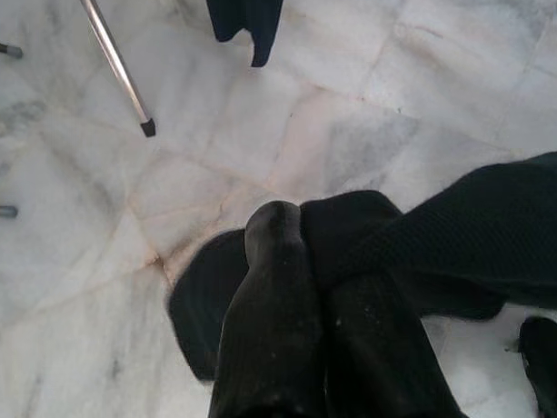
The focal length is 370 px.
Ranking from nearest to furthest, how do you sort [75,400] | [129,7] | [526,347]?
[526,347], [75,400], [129,7]

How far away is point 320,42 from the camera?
78.6cm

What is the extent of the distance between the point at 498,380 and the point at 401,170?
0.39 metres

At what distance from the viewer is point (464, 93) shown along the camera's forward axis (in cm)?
72.2

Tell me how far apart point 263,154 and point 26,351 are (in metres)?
0.59

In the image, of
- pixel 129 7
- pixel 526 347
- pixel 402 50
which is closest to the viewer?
pixel 526 347

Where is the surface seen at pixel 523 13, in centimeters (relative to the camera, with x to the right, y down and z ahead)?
(50.4, -40.3, 75.0)

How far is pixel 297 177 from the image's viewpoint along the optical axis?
2.356 ft

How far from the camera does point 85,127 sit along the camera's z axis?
80.8 cm

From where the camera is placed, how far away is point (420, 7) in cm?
78.0

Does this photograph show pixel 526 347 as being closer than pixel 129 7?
Yes

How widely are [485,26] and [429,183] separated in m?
0.36

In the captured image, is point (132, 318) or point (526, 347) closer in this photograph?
point (526, 347)

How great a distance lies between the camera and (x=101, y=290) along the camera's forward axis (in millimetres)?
714

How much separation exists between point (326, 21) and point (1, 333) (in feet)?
3.03

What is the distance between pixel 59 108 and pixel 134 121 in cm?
19.4

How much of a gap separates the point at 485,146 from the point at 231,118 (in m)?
0.50

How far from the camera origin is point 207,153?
753mm

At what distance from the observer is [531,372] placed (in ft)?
1.89

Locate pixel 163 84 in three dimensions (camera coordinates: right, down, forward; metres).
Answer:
(-0.254, -0.274, 0.809)

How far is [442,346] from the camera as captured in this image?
2.013 ft

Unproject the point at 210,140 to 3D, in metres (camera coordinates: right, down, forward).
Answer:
(-0.139, -0.141, 0.760)

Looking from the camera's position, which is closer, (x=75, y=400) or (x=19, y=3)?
(x=75, y=400)
